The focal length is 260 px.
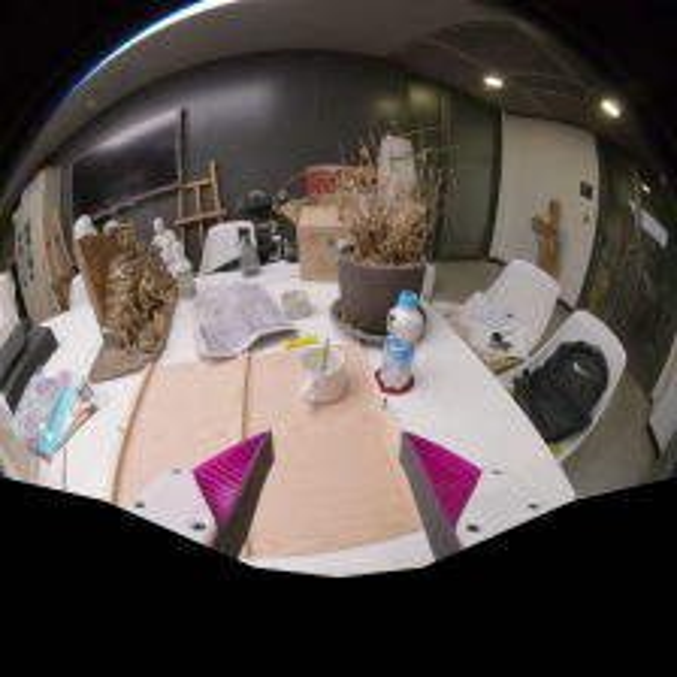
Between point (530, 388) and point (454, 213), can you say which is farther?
point (454, 213)

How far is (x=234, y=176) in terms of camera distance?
1979 millimetres

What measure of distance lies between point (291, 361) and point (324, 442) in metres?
0.234

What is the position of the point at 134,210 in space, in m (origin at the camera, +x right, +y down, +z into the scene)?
(-2.041, -1.261, 1.747)

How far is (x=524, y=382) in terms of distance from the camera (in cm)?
84.8

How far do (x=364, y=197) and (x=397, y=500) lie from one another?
0.663 meters

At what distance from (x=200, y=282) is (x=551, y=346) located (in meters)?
1.528

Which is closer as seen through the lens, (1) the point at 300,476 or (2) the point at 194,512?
(2) the point at 194,512

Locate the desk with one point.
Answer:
(466, 424)

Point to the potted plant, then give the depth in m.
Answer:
(382, 258), 0.607 m

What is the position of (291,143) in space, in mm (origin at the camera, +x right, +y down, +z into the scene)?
(-457, -1822, 1957)

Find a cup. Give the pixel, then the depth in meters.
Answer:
(321, 373), 0.508 meters

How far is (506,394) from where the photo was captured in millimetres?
517

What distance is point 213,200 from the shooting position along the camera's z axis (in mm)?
2046

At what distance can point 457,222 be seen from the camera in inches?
124.98

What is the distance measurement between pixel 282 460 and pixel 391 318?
1.031 ft

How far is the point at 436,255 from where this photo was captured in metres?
3.373

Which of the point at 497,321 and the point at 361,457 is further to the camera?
the point at 497,321

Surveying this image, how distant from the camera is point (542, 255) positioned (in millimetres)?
2447

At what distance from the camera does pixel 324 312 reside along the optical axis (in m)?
0.790
